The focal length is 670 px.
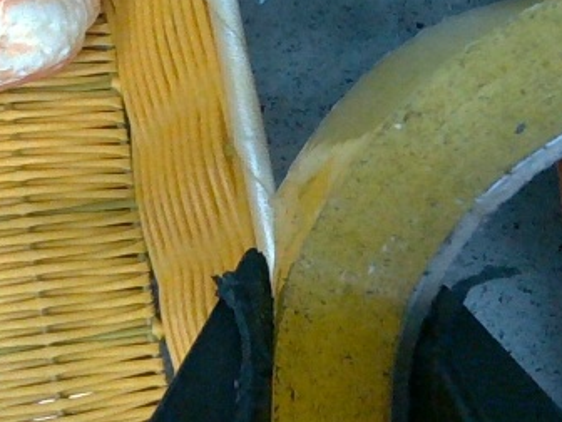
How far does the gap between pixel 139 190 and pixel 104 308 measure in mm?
44

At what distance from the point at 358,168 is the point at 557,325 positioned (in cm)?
22.3

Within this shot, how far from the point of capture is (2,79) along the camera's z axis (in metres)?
0.198

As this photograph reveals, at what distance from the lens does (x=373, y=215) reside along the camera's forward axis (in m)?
0.078

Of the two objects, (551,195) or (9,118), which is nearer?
(9,118)

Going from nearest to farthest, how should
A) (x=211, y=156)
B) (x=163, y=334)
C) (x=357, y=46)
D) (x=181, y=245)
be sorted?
1. (x=211, y=156)
2. (x=181, y=245)
3. (x=163, y=334)
4. (x=357, y=46)

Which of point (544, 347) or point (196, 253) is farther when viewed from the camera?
point (544, 347)

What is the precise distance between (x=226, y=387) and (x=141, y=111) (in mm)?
166

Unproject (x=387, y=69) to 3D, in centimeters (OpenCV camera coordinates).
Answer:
(1.5, -2.0, 9.4)

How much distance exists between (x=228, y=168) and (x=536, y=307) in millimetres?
149

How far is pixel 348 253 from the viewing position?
7.9 cm

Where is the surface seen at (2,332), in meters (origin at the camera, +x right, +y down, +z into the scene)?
(-0.095, 0.041, 0.228)

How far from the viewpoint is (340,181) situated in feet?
0.252

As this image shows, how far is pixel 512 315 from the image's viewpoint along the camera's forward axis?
266 mm

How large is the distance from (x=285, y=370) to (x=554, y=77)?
0.152 ft

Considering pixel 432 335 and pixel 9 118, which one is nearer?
pixel 432 335

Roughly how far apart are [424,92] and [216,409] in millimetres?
41

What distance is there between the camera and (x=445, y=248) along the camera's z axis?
0.079 m

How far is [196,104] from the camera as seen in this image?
19.7cm

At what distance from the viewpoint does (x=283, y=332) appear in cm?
8.1

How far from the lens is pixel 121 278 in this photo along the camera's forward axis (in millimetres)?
237

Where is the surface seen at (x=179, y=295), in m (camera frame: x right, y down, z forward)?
(-0.033, 0.027, 0.220)

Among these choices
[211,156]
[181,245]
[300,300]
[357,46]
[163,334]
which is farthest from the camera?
[357,46]
